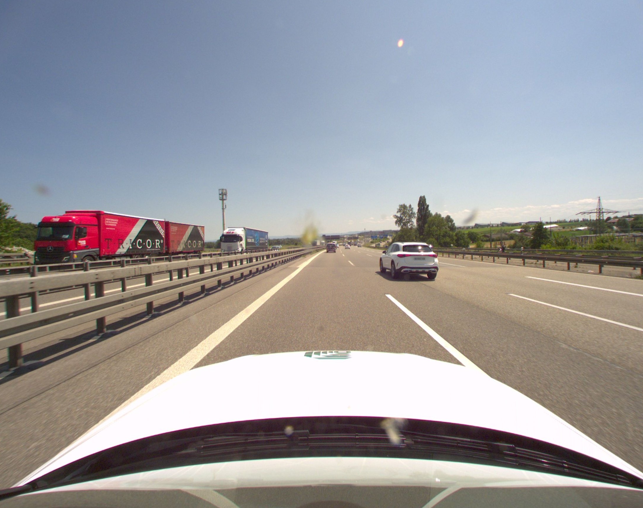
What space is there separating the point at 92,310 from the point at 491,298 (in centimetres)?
899

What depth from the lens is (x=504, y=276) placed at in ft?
43.6

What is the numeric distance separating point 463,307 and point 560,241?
45.8m

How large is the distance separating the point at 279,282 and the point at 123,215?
18113 mm

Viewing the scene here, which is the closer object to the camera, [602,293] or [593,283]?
[602,293]

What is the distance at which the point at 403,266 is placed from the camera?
11.1m

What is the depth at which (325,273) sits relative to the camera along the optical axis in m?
15.0

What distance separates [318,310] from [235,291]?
4110 millimetres

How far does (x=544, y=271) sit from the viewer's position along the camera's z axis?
51.0ft

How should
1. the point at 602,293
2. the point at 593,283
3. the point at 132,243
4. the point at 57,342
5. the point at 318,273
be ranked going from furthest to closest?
the point at 132,243
the point at 318,273
the point at 593,283
the point at 602,293
the point at 57,342

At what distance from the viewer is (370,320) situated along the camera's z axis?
18.6 feet

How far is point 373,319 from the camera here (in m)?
5.75

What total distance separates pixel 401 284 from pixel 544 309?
15.4 feet

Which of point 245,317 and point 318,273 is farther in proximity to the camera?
point 318,273

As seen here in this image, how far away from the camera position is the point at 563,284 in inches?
418

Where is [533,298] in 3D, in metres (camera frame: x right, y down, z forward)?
(5.81, 1.21, 7.85)

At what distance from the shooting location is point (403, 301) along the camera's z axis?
7666 millimetres

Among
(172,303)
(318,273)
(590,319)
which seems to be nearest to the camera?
(590,319)

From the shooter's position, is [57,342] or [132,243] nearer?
[57,342]

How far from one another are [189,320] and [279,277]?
760cm

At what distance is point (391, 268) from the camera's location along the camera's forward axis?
13173 millimetres

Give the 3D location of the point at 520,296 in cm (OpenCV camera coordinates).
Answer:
(565, 120, 815)

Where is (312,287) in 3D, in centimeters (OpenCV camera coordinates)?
(-34, 117, 1031)
